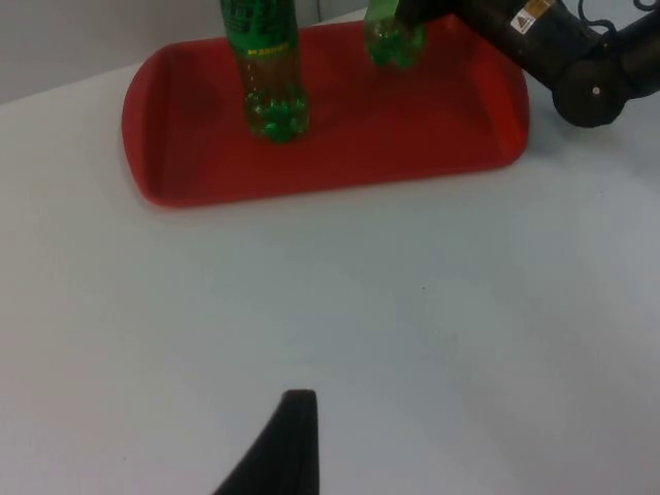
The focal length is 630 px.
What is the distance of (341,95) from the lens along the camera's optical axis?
655 mm

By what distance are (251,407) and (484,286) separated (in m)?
0.20

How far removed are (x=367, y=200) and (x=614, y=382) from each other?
0.804 feet

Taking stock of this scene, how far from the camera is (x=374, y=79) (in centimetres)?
66.9

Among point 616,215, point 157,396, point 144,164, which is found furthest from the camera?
point 144,164

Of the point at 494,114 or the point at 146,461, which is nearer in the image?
the point at 146,461

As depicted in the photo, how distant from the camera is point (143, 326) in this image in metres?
0.49

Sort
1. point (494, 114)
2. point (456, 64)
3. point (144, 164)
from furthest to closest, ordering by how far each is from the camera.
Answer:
point (456, 64) > point (494, 114) > point (144, 164)

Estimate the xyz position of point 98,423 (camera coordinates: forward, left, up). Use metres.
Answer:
(0.438, 0.162, -0.113)

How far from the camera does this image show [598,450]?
1.328 feet

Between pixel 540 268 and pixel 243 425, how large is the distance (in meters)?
0.26

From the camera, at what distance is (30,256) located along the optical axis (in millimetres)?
542

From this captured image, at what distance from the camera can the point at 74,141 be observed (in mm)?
639

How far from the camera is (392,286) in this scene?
0.50 m

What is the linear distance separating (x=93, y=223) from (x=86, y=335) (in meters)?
0.12

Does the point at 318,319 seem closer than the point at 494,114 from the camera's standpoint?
Yes

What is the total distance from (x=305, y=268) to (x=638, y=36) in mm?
306

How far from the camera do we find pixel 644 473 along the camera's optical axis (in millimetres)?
393

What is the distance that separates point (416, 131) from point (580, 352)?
0.27 metres

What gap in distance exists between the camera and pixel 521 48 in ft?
1.69

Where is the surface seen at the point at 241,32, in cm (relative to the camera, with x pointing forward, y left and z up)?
(52.0, 7.5, 18.5)

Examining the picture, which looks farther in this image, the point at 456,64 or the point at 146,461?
the point at 456,64

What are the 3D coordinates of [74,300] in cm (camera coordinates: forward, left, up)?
(50.9, 20.7, -3.3)
